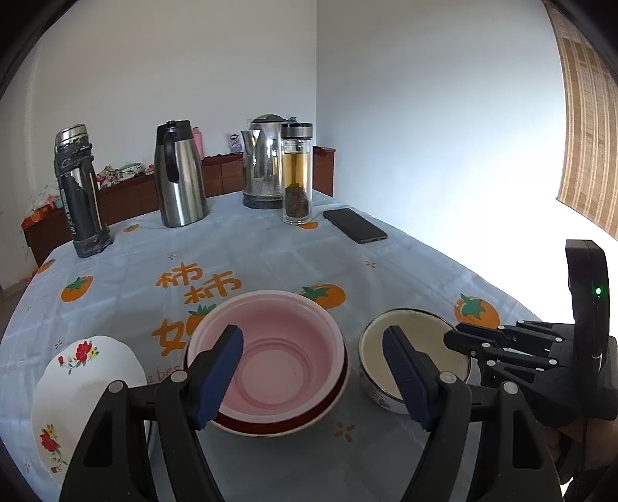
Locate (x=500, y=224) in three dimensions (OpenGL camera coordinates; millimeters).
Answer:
(1116, 248, -1061)

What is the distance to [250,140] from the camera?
0.52 meters

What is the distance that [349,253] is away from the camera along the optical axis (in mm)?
407

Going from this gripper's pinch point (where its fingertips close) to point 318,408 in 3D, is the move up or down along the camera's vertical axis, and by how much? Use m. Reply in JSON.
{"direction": "down", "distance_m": 0.053}

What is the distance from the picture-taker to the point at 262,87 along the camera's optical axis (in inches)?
78.71

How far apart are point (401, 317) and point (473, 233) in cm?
143.0

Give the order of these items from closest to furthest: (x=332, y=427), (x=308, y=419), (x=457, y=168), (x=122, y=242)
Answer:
1. (x=308, y=419)
2. (x=332, y=427)
3. (x=122, y=242)
4. (x=457, y=168)

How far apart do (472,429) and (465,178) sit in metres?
1.50

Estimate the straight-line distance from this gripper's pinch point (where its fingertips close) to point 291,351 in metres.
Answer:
0.09

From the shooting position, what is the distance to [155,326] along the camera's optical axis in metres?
0.25

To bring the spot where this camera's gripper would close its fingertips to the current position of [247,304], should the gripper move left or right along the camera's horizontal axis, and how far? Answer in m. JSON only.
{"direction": "left", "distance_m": 0.056}

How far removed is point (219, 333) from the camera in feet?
0.62

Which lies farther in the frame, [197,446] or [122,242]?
[122,242]

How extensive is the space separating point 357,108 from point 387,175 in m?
0.73

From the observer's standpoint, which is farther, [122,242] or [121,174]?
[121,174]

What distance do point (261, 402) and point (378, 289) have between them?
0.22m

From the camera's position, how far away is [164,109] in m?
1.65

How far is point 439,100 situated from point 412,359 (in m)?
1.72

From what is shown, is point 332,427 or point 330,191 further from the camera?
point 330,191

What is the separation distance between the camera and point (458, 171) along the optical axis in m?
1.22

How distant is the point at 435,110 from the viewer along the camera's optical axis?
1.18 metres

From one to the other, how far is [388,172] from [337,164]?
804 millimetres

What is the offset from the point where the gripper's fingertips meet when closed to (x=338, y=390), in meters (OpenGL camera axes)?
(0.017, -0.046, -0.008)

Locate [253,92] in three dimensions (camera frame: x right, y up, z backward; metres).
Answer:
(-0.623, 1.859, -1.991)

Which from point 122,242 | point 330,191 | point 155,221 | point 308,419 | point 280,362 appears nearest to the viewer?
point 308,419

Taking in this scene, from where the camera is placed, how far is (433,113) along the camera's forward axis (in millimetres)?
1200

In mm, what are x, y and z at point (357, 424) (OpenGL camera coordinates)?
(39, -134, -166)
